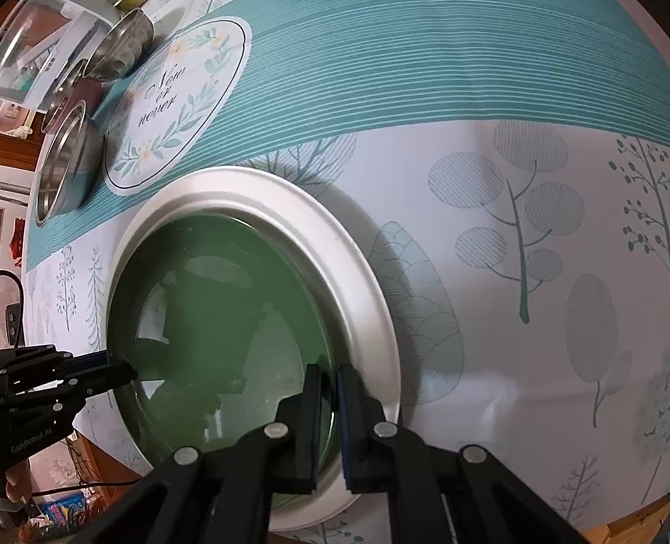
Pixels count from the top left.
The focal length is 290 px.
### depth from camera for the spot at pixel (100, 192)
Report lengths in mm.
~218 millimeters

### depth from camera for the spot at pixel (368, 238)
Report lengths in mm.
~135 millimeters

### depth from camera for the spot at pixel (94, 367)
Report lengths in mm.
~145 millimeters

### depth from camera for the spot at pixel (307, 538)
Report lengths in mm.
~132 millimeters

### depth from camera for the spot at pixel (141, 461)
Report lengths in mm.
~185 millimeters

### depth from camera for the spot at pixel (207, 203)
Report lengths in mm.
~144 millimeters

